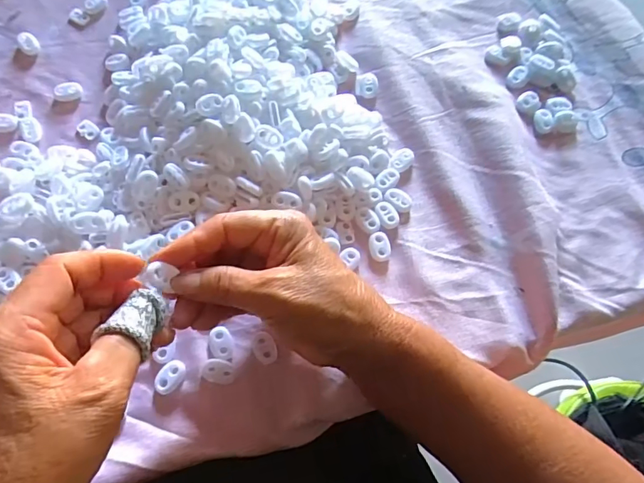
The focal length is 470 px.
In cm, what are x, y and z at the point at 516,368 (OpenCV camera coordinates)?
(13.6, 8.9, 33.5)

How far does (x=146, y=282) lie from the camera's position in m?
0.255

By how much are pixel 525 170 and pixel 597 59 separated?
0.149 metres

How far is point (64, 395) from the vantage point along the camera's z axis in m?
0.193

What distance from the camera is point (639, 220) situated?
14.66 inches

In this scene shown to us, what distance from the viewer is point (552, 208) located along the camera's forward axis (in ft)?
1.195

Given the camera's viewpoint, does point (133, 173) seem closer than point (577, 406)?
Yes

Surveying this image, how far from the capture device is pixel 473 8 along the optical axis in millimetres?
446

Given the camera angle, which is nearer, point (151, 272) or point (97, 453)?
point (97, 453)

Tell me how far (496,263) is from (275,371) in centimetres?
18.0

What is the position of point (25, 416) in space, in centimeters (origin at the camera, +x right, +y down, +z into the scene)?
(-12.0, 7.1, 18.4)

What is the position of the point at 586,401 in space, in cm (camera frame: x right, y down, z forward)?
(34.1, 20.7, 62.3)

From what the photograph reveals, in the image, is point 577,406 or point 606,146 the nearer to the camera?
point 606,146

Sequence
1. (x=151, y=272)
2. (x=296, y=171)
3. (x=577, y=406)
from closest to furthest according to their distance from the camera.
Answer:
1. (x=151, y=272)
2. (x=296, y=171)
3. (x=577, y=406)

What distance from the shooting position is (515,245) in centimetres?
35.6

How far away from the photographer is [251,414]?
0.299m

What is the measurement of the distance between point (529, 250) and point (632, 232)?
3.48 inches

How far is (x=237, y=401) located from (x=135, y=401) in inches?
2.61

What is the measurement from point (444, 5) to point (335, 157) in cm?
20.7

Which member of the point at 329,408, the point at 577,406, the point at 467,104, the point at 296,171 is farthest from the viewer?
the point at 577,406

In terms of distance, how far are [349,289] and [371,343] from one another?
0.033m

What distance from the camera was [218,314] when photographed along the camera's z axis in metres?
0.279

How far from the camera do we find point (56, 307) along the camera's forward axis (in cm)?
21.2
